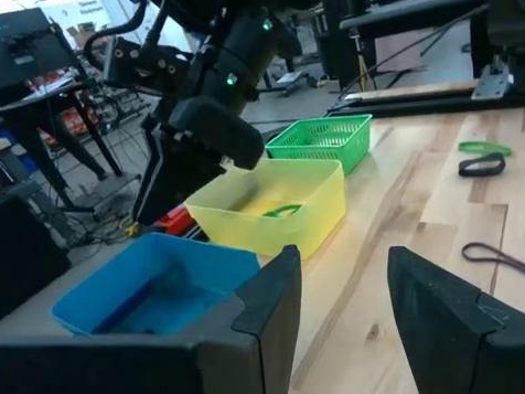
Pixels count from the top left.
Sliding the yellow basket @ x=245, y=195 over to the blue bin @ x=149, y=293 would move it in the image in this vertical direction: down.
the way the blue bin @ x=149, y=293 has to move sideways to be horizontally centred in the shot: right.
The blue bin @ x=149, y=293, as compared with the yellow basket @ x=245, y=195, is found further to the left in the image.
